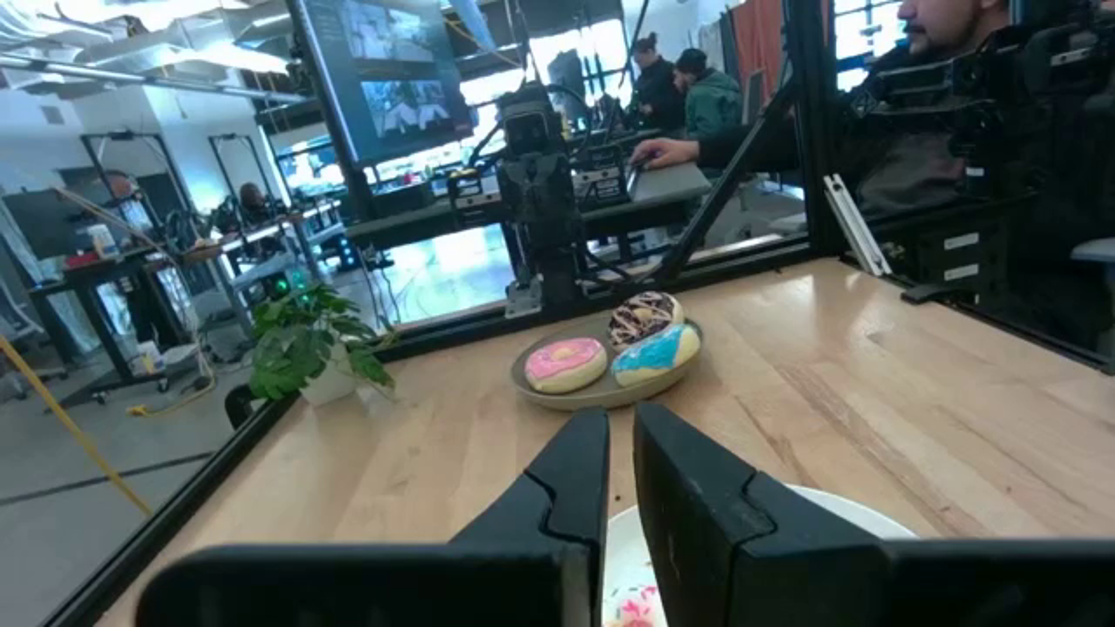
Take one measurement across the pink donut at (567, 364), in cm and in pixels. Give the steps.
True span ≈ 7.6 cm
Edge pixels: (527, 375), (605, 355)
Span in the image = sqrt((605 - 527)^2 + (375 - 355)^2) = 81 px
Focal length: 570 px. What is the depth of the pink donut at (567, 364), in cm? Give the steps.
Distance from the camera = focal length * true span / span in the image = 570 * 7.6 / 81 = 53.5 cm
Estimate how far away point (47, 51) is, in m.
3.573
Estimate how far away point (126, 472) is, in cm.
244.7
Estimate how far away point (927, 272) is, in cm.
69.5
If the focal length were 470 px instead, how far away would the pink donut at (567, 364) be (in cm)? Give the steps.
Distance from the camera = focal length * true span / span in the image = 470 * 7.6 / 81 = 44.1 cm
